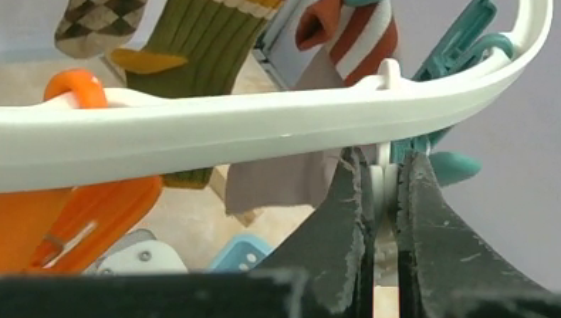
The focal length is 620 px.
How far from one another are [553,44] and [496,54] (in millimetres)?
524

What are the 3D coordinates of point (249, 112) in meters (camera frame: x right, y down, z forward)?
(-0.006, -0.010, 0.131)

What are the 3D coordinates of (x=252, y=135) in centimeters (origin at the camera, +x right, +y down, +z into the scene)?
(-0.5, -0.5, 13.3)

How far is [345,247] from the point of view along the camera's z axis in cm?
8.9

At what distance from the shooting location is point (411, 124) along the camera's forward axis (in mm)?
150

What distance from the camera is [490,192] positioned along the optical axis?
73.1cm

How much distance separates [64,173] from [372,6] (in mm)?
124

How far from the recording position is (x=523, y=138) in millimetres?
686

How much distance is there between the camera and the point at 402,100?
0.480ft

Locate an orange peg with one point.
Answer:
(36, 230)

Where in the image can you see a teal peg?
(459, 166)

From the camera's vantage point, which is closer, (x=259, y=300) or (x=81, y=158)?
(x=259, y=300)

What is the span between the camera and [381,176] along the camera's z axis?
0.407 feet

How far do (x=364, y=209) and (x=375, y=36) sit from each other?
4.40 inches

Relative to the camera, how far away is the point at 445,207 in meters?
0.104

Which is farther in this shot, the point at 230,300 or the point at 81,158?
the point at 81,158

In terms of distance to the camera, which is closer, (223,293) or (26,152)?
(223,293)

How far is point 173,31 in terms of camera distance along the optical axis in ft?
0.909
